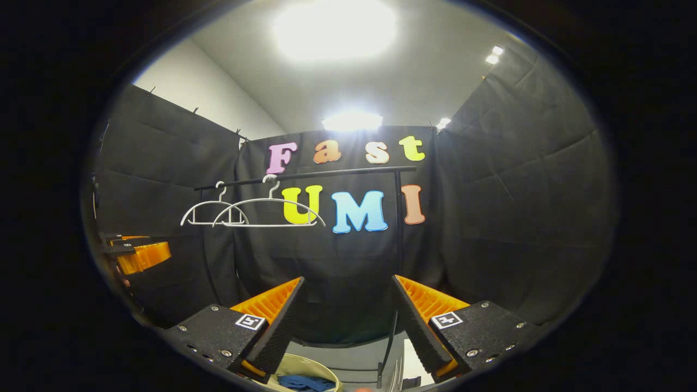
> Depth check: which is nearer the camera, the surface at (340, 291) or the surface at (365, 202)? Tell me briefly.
The closer one is the surface at (340, 291).
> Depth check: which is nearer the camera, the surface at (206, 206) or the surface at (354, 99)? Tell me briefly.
The closer one is the surface at (206, 206).
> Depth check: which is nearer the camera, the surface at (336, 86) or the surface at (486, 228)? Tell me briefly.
The closer one is the surface at (486, 228).
